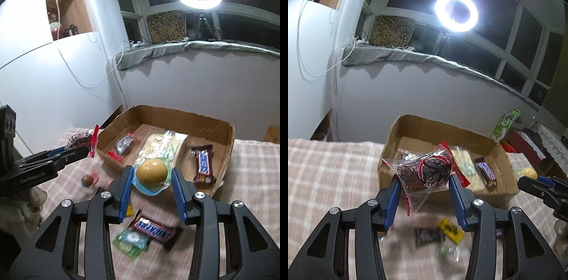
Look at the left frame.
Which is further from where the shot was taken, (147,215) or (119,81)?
(119,81)

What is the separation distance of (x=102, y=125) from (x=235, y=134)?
823 millimetres

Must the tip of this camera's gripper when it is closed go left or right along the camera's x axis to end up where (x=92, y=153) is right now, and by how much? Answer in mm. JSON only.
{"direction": "left", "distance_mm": 84}

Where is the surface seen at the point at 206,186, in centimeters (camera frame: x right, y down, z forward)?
(10.8, 7.8, 19.0)

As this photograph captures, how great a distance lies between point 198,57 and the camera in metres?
0.487

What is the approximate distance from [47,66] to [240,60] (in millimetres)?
836

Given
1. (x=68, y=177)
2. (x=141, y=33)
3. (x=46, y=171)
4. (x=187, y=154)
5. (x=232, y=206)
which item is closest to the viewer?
(x=232, y=206)

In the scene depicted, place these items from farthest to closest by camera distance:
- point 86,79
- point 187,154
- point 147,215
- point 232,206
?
point 86,79, point 187,154, point 147,215, point 232,206

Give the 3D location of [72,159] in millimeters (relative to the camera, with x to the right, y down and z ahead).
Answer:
(-93, 27, 164)

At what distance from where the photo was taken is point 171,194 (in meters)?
0.178

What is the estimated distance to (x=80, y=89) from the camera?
0.565m

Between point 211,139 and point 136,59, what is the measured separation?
0.585 metres

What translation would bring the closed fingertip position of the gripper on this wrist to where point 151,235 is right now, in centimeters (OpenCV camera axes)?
(0.1, 10.5, 2.3)

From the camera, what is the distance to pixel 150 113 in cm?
34.2

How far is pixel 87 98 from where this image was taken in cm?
61.4

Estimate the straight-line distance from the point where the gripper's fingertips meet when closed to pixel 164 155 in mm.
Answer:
106

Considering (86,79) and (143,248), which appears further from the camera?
(86,79)

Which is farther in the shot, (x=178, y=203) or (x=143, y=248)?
(x=143, y=248)

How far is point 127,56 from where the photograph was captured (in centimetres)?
62.2

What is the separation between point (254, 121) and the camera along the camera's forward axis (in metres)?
0.540

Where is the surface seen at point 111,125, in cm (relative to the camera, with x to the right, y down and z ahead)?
(-7.0, -3.5, 31.7)

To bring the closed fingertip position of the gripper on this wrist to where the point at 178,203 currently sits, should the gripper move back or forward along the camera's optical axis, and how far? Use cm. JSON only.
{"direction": "back", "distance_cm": 4.9}

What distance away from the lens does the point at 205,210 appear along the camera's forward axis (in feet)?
0.194

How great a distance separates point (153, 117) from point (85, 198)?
0.258 meters

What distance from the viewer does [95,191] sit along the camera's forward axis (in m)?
0.258

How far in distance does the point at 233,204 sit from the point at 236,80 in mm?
658

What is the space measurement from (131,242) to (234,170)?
8.72 inches
